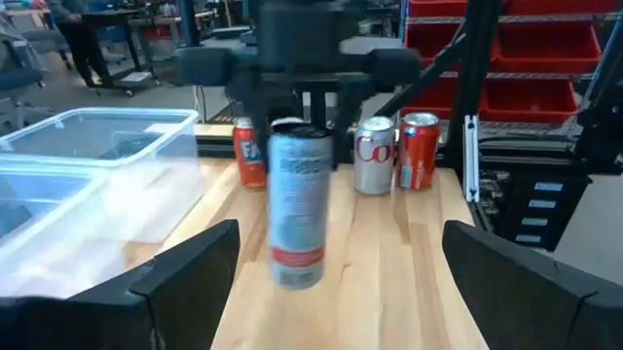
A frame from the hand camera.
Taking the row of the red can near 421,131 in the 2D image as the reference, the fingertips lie below it.
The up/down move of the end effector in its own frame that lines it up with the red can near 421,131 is 4.4 cm down.
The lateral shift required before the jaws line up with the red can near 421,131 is 15.5 cm right.
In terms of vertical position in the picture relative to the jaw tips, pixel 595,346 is further down.
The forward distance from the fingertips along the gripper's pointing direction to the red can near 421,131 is 39.0 cm.
